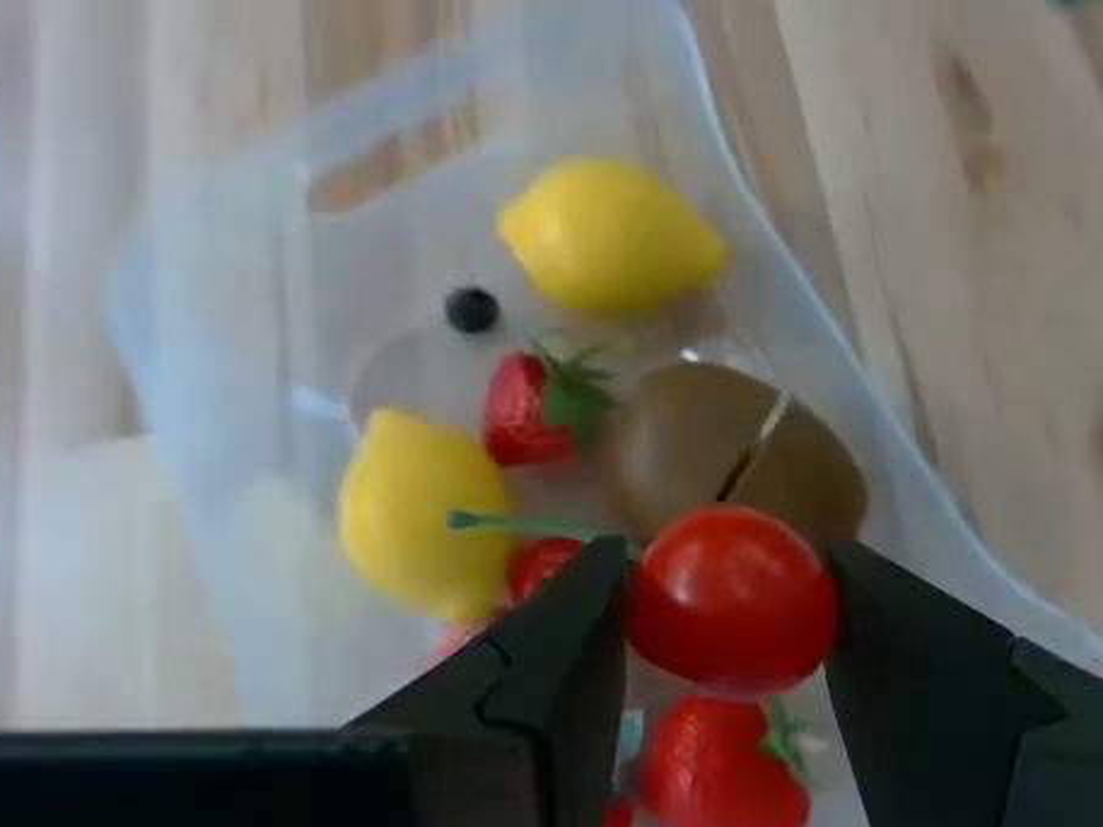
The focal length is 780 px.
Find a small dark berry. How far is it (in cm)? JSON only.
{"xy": [469, 305], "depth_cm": 23.0}
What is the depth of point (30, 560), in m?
0.233
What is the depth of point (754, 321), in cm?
23.0
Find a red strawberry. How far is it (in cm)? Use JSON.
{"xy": [720, 787], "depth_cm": 17.3}
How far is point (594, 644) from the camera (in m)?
0.074
